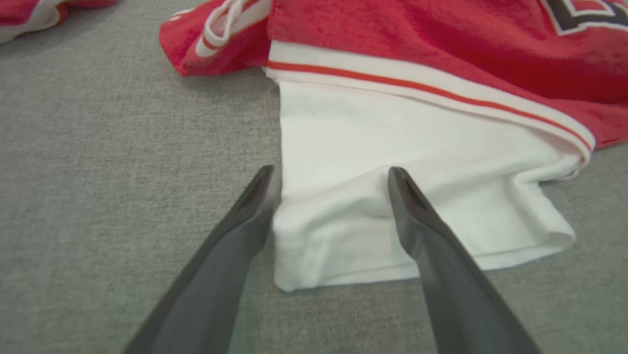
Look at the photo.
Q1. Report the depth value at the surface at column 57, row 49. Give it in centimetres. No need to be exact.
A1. 14 cm.

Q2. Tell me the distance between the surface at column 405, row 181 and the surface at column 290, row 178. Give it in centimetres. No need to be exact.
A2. 5 cm.

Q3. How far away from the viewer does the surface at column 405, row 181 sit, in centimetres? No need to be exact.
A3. 10 cm.

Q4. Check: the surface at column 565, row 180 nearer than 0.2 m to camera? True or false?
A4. True.

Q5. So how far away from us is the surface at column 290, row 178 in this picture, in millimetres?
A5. 111 mm.

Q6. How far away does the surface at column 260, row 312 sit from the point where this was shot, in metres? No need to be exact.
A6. 0.09 m.

